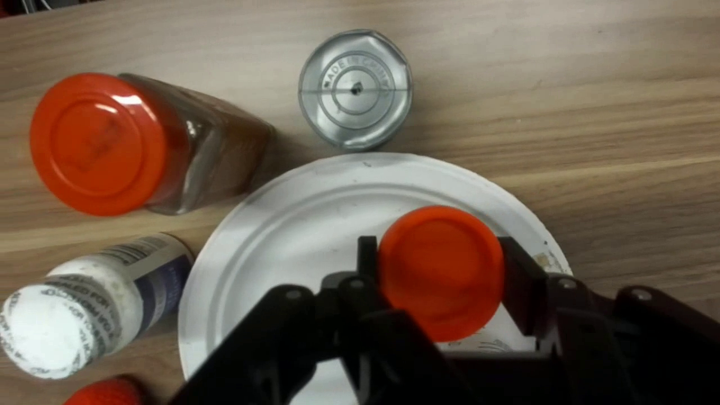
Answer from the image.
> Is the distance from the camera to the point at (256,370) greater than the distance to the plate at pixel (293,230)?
Nope
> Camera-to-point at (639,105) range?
8.4 in
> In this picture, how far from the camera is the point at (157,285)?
7.9 in
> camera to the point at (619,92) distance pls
8.4 in
